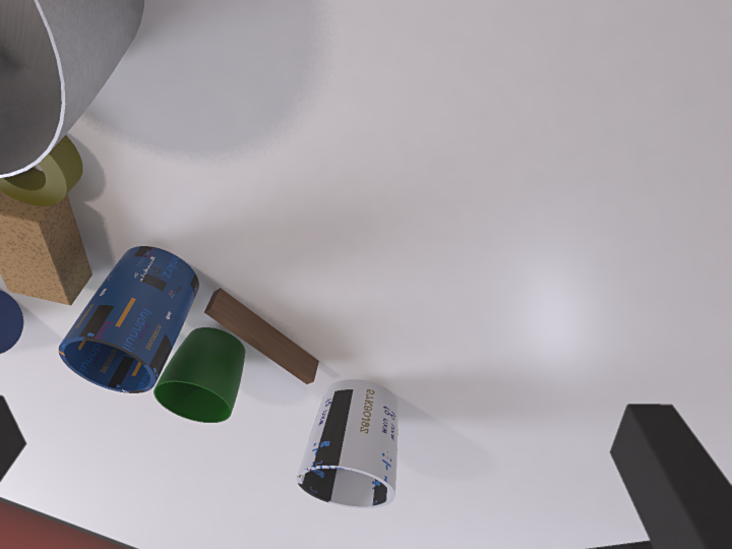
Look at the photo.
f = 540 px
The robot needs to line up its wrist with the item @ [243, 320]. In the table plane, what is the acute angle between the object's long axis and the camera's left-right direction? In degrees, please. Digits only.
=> 49
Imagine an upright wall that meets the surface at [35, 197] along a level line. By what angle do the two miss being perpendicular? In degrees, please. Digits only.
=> 0
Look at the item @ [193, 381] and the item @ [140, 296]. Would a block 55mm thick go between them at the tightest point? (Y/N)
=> N
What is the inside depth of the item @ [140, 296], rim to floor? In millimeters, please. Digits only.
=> 78
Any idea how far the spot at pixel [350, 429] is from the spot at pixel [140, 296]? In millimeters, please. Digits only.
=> 185
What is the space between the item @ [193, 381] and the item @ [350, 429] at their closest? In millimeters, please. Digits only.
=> 66
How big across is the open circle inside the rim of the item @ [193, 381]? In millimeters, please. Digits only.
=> 58
